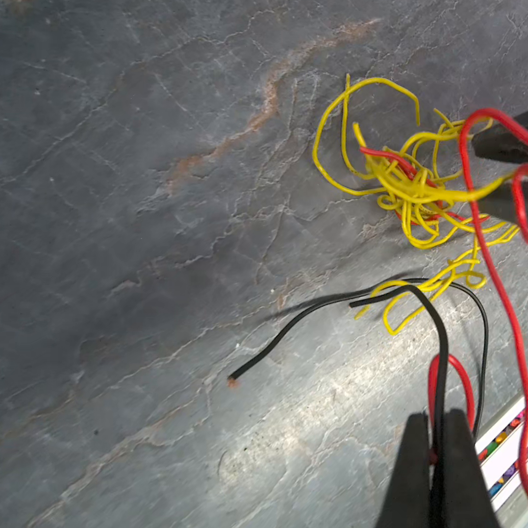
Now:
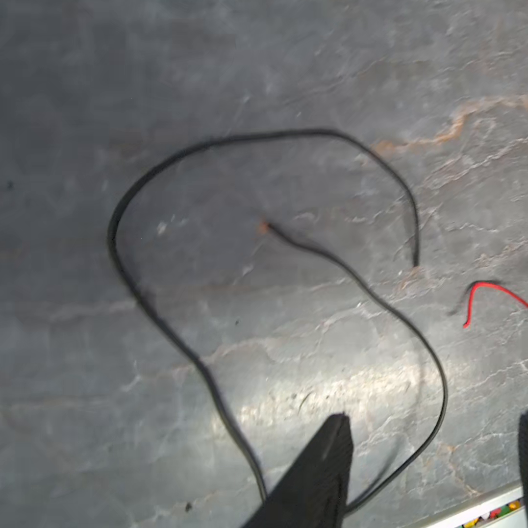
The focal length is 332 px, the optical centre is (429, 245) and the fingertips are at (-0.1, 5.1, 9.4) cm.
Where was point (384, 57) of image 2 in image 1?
[134, 61]
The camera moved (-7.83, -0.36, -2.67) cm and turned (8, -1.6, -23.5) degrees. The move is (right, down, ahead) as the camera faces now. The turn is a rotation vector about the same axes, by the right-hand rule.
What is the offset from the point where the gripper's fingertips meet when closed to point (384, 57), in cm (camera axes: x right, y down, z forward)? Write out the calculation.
Same point in image 1: (134, 61)
Lens distortion: small
Corrected for the turn = (134, 61) rotated by (-8, 1.6, 23.5) degrees = (251, 32)
Parallax in x = 251 - 384 = -133 px
Pixels from centre = 251 - 429 = -178 px
Depth = (focal length * move right - pixels from centre * move ahead) / parallax = (332 * (-7.83) - (-178) * (-2.67)) / (-133) = (-2599.56 - 475.26) / (-133) = -3074.82 / (-133) = 23.1 cm
Right of the camera ≈ -3.2 cm
Down from the camera ≈ -12.2 cm
Offset = (right, down, depth) - fingertips = (-3.2, -12.2, 23.1) - (-0.1, 5.1, 9.4) = (-3.1, -17.3, 13.7) cm
Would closing now pinch that exact spot? no
